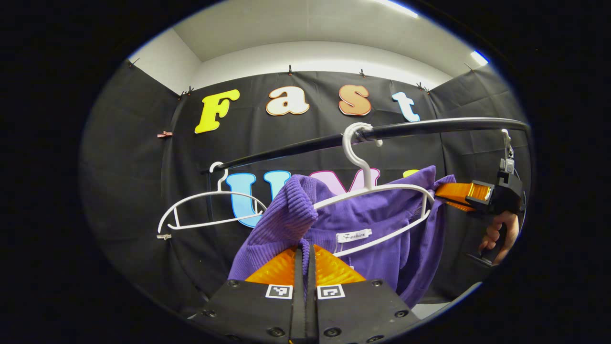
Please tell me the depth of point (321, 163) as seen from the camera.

0.690 metres

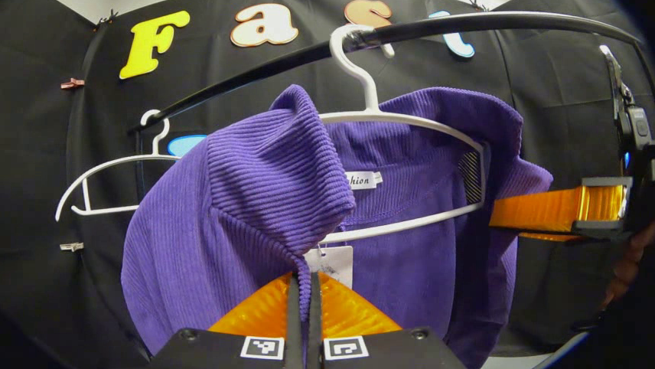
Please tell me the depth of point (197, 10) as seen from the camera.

0.586 metres

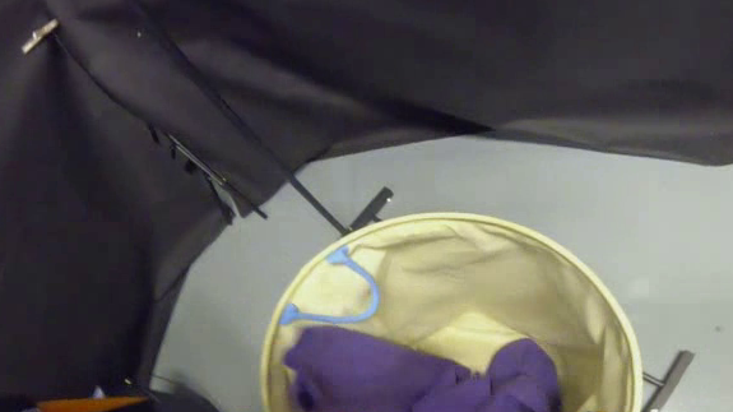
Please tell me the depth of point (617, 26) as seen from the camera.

0.586 metres

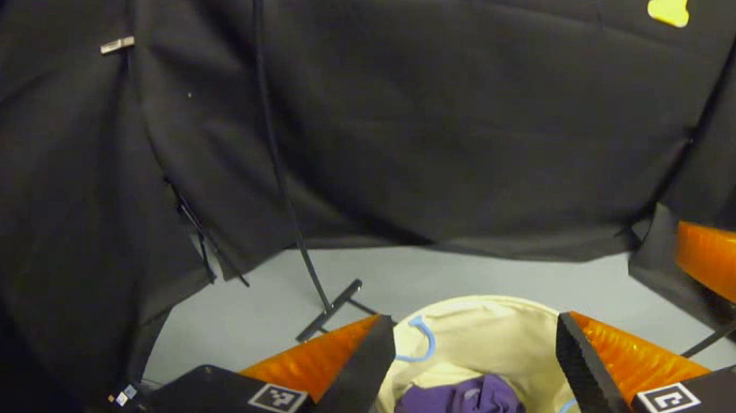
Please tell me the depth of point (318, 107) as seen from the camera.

0.805 metres

